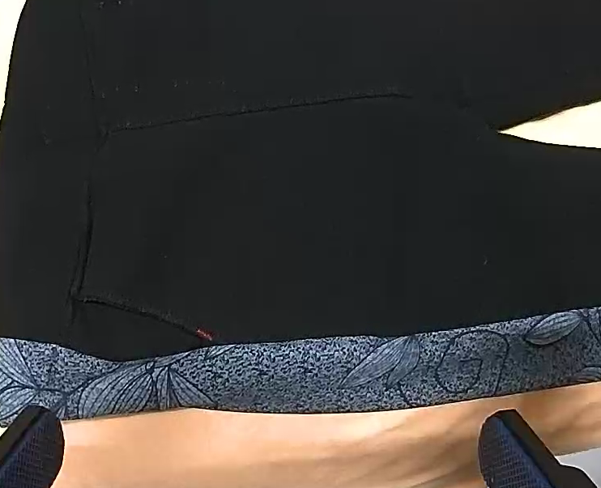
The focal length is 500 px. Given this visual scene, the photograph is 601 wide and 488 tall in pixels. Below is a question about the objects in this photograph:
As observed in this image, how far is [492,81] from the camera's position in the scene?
0.336 metres

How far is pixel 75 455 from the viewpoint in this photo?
0.289m

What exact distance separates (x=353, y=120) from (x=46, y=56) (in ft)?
0.706

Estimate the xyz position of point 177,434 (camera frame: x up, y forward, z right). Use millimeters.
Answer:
(-119, 290, -76)

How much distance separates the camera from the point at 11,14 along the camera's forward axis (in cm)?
30.5

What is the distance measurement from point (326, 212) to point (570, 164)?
18.3cm

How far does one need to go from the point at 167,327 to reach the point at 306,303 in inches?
3.08

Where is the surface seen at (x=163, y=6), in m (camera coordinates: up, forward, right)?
(0.171, 0.318, -0.095)

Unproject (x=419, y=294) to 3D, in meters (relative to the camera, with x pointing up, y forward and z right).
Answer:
(-0.029, 0.279, 0.068)

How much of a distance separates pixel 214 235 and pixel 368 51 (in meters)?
0.168

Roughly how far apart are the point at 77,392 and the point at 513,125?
33.8 centimetres

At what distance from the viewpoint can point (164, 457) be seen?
0.294 meters

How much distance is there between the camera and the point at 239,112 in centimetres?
30.2

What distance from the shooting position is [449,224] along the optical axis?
292 millimetres

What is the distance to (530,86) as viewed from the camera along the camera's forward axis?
1.112ft

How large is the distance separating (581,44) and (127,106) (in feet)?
1.175

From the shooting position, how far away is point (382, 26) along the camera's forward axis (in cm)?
33.5

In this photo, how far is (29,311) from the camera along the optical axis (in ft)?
0.857
